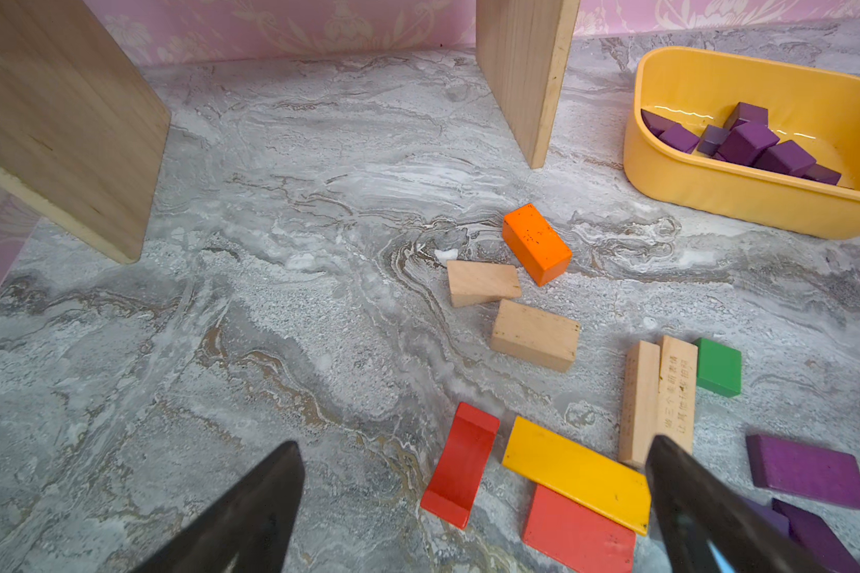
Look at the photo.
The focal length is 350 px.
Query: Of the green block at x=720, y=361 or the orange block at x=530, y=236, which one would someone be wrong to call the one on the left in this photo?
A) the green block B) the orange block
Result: A)
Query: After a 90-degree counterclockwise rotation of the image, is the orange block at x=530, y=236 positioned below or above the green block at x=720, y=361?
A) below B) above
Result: A)
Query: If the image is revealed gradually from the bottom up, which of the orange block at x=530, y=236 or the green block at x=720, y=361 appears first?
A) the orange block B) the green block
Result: B)
